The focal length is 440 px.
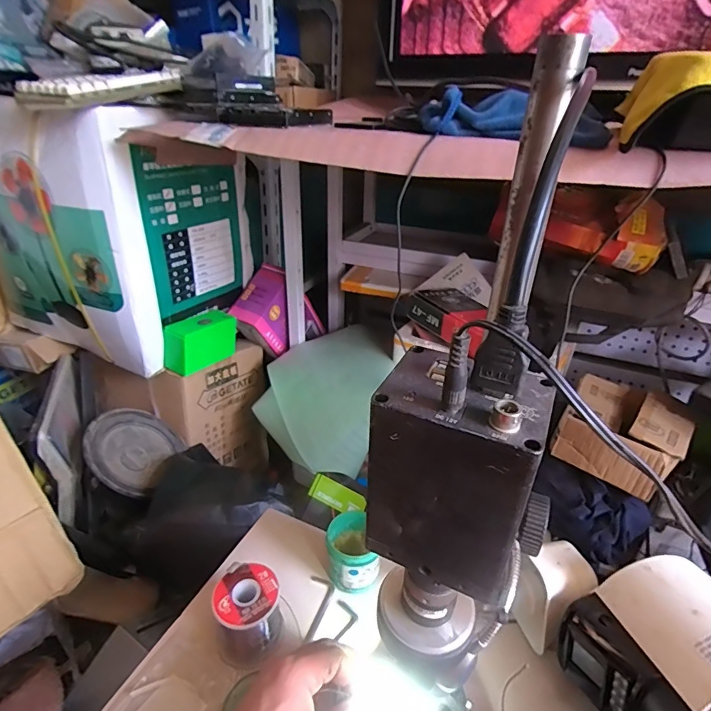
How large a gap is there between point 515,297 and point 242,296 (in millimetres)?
951

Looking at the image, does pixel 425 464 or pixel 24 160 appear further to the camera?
pixel 24 160

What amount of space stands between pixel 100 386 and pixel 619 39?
1.33 m

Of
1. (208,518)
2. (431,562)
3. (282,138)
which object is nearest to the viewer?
(431,562)

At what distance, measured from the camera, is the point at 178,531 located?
73.9 cm

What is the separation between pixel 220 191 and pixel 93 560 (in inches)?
29.27

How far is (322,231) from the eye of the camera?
116.9cm

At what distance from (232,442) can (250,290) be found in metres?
0.38

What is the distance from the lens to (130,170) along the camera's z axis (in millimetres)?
715

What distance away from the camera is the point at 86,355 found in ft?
3.47

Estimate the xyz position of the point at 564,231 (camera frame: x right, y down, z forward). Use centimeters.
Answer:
(42.4, -25.2, 88.6)

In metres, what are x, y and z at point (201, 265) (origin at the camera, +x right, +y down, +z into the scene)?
(-0.322, -0.190, 0.916)

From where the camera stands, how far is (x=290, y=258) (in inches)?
38.64

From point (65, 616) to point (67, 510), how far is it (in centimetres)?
18.7

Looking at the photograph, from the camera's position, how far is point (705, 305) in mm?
904

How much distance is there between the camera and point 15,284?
93.2cm

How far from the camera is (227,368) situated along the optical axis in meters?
1.02

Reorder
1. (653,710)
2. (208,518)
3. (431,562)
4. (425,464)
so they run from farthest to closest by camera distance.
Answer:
(208,518) → (653,710) → (431,562) → (425,464)

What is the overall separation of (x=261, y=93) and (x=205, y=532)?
2.405 feet

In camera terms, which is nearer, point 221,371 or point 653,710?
point 653,710

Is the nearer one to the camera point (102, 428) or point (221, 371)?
point (102, 428)

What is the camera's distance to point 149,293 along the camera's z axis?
2.744 ft

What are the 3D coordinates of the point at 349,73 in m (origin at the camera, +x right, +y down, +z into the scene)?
(-0.017, -0.781, 1.212)
